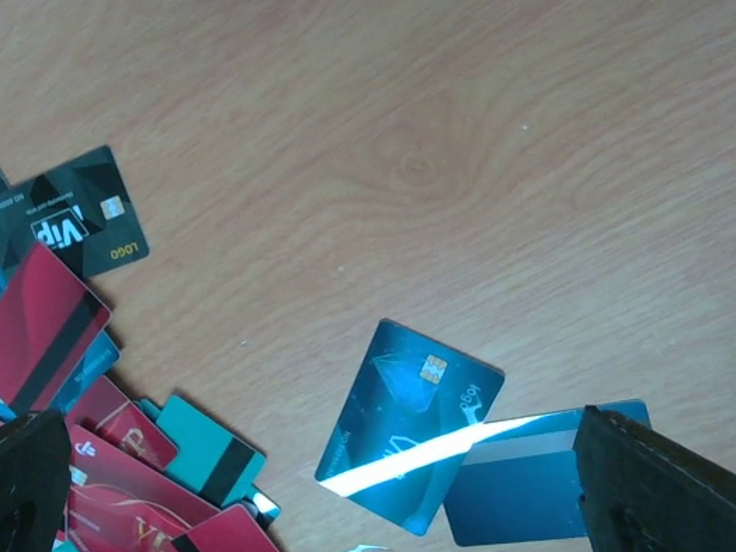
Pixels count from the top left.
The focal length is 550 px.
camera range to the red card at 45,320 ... 11 in.
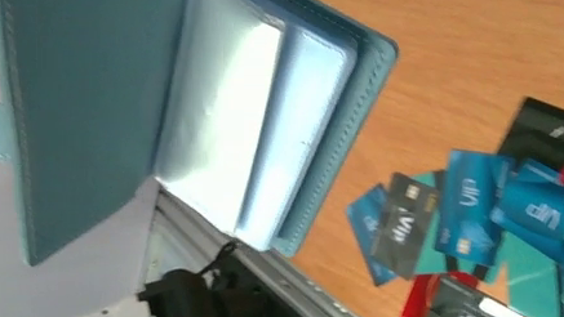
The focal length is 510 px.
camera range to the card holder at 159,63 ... 7 in.
